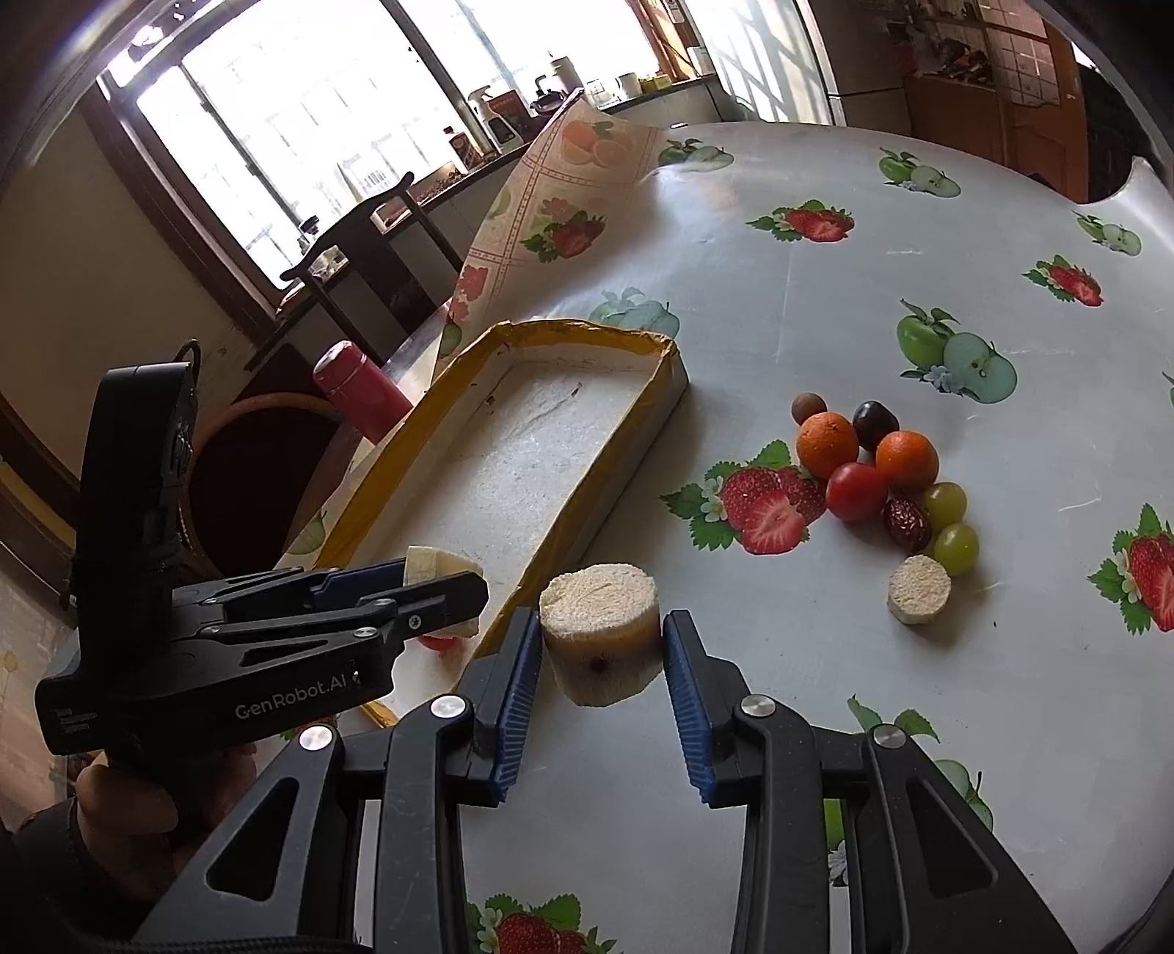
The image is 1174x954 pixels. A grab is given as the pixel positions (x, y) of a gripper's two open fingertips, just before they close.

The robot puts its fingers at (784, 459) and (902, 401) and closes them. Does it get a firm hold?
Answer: No

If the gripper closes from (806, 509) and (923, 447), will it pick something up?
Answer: Yes

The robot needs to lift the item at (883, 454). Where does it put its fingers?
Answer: [[814, 504], [964, 484]]

